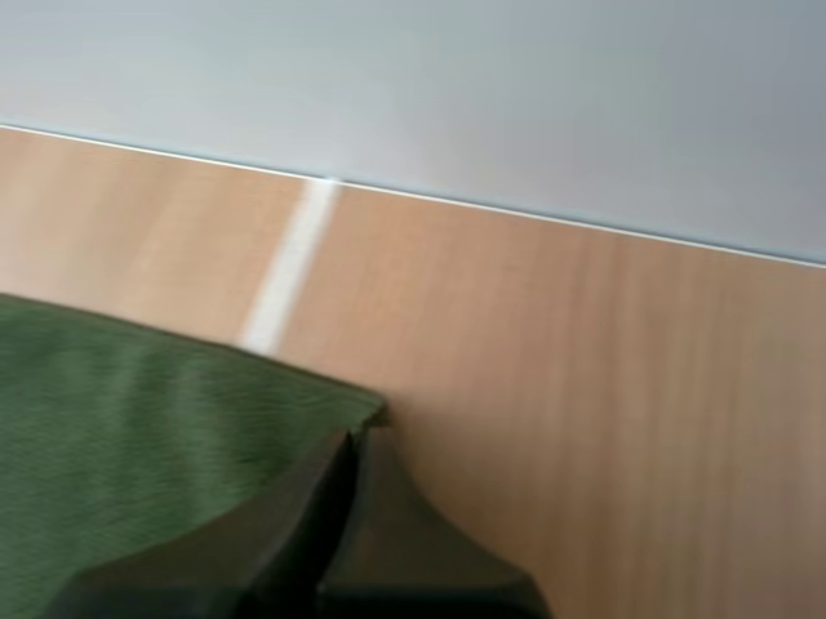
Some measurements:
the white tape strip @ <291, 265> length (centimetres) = 6.5
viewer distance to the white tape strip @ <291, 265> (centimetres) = 17.0
